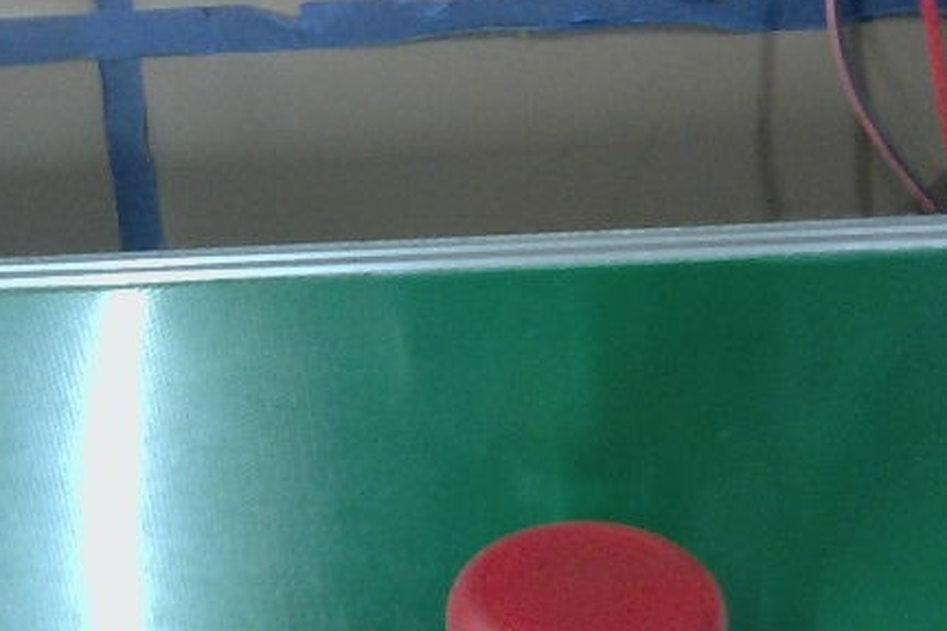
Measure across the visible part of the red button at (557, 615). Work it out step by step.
True size ≈ 4.0 cm
Opposite edges: (448, 615), (724, 615)
Size in the image = 724 − 448 = 276 px
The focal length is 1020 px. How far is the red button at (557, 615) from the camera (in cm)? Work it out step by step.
Depth = focal length × true size ÷ size in the image = 1020 × 4.0 ÷ 276 = 14.8 cm
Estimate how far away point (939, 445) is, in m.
0.169
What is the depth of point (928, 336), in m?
0.164
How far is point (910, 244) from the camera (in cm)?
15.7
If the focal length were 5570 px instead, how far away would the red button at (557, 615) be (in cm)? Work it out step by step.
Depth = focal length × true size ÷ size in the image = 5570 × 4.0 ÷ 276 = 80.7 cm
